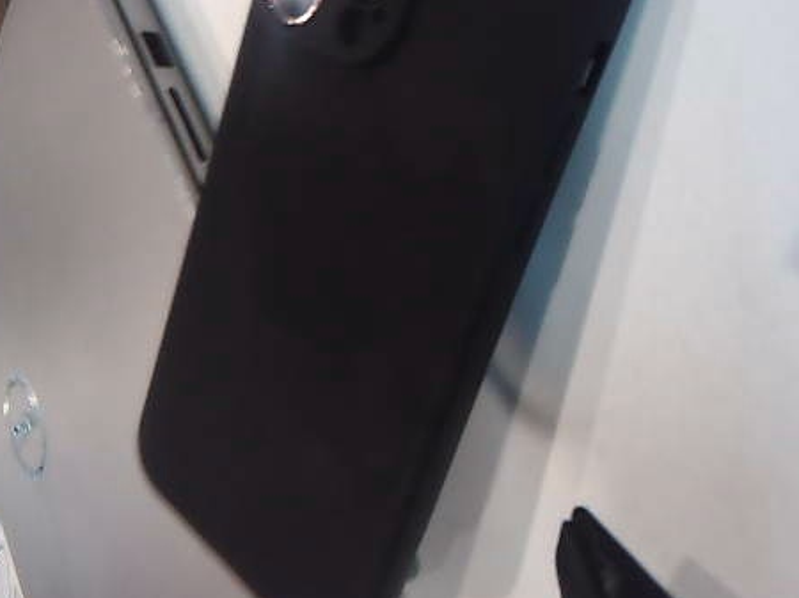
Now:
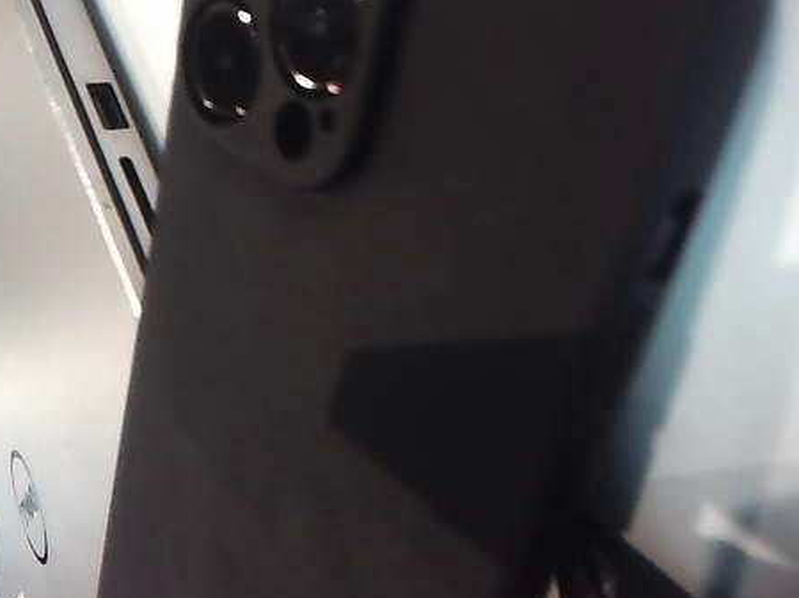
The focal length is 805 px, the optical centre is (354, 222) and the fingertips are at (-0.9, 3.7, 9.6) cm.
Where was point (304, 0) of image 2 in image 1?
out of view
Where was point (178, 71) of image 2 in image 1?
out of view
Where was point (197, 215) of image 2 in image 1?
[267, 96]
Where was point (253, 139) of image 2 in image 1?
[320, 34]
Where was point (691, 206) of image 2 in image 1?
[603, 56]
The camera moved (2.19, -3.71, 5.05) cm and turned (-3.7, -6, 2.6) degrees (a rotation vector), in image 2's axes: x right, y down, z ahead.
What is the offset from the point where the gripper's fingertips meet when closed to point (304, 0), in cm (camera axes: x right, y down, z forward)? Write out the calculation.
Same point in image 1: out of view, so can't triangulate
Estimated depth ≈ 10.2 cm
Right of the camera = (x - centre x) × depth / focal length = (304 - 354) × 10.2 / 805 = -0.6 cm
Down from the camera = (y - centre y) × depth / focal length = (0 - 222) × 10.2 / 805 = -2.8 cm
From the fingertips = (right, down, depth) - fingertips = (-0.6, -2.8, 10.2) - (-0.9, 3.7, 9.6) = (0.3, -6.5, 0.6) cm
Between the fingers? no
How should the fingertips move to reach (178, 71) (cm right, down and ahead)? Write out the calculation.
Same point in image 1: out of view, so can't triangulate
Estimated depth ≈ 12.2 cm
Right of the camera = (x - centre x) × depth / focal length = (178 - 354) × 12.2 / 805 = -2.7 cm
Down from the camera = (y - centre y) × depth / focal length = (71 - 222) × 12.2 / 805 = -2.3 cm
From the fingertips = (right, down, depth) - fingertips = (-2.7, -2.3, 12.2) - (-0.9, 3.7, 9.6) = (-1.8, -6.0, 2.6) cm
Between the fingers? no
